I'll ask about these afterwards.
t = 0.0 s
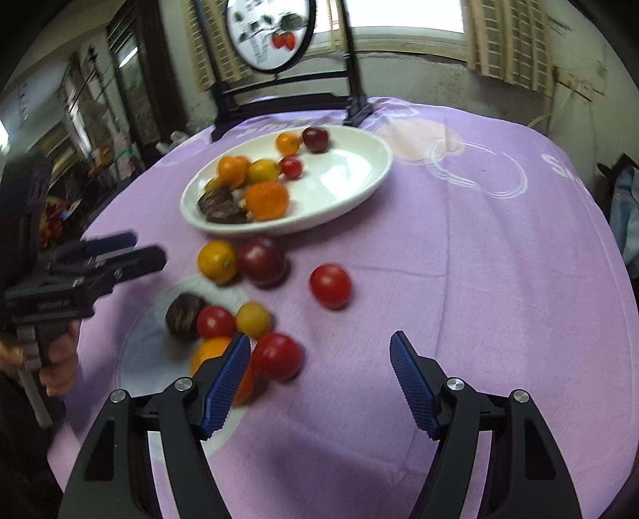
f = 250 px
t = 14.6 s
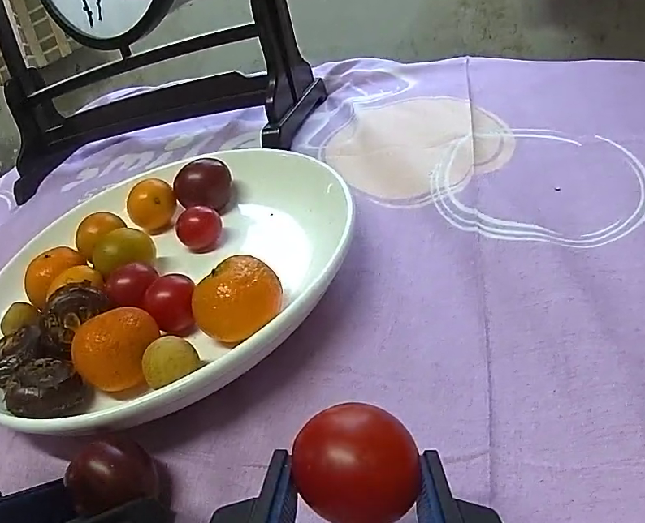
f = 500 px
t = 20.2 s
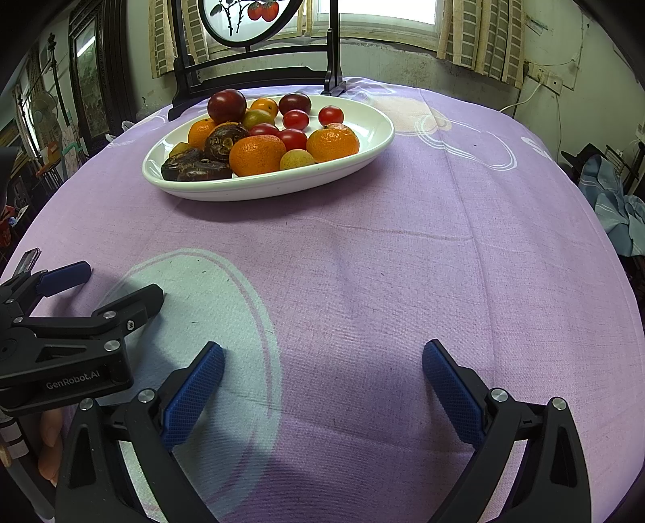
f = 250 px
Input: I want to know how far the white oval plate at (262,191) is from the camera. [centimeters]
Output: The distance between the lens and the white oval plate at (262,191) is 15.1cm.
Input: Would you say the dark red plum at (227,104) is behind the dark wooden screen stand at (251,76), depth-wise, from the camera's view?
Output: No.
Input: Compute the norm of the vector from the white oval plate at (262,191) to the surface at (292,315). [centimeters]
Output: The estimated distance from the surface at (292,315) to the white oval plate at (262,191) is 8.2cm.
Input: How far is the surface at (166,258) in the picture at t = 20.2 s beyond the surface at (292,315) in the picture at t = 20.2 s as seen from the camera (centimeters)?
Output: From the viewpoint, the surface at (166,258) in the picture at t = 20.2 s is farther than the surface at (292,315) in the picture at t = 20.2 s by approximately 2.3cm.
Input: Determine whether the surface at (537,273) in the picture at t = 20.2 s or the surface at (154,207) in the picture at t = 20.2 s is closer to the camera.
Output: The nearer to the camera, of the surface at (537,273) in the picture at t = 20.2 s and the surface at (154,207) in the picture at t = 20.2 s, is the surface at (537,273) in the picture at t = 20.2 s.
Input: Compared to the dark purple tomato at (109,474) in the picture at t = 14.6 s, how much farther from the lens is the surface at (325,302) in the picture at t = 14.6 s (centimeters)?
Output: The surface at (325,302) in the picture at t = 14.6 s is farther from the camera than the dark purple tomato at (109,474) in the picture at t = 14.6 s by 9.7cm.
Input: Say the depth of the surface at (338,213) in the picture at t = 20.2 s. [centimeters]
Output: The camera sees the surface at (338,213) in the picture at t = 20.2 s at a depth of 17.2cm.
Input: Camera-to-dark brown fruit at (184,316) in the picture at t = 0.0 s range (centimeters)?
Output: The scene depth at the dark brown fruit at (184,316) in the picture at t = 0.0 s is 16.9cm.
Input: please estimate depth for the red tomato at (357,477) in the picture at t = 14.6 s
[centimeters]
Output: The camera is separated from the red tomato at (357,477) in the picture at t = 14.6 s by 10.1cm.
